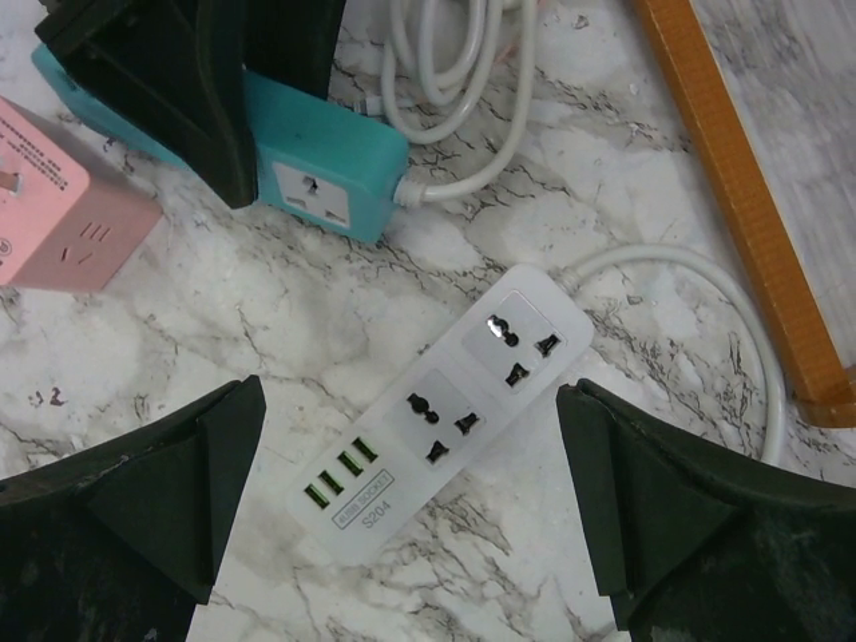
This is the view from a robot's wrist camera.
### Would a ruler show the white power strip @ (522, 335) as wider than 3 inches?
No.

### Camera distance of the white power strip @ (522, 335) (inches)?
9.1 inches.

### So how far away from us is the pink cube socket @ (72, 221) in this picture (inches)?
8.5 inches.

### longest dimension the white power strip @ (522, 335)
In inches, please.
6.2 inches.

